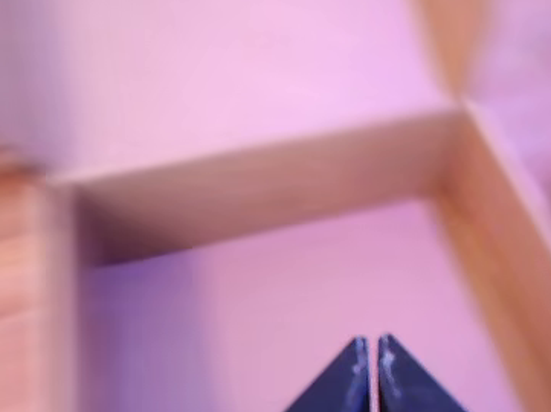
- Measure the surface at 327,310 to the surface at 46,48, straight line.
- 170 millimeters
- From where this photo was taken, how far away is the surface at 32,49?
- 316 millimeters
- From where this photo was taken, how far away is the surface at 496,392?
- 286 millimeters
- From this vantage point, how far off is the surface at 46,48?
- 315 millimeters
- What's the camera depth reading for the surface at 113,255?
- 340 millimeters
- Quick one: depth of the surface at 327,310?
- 317 millimeters
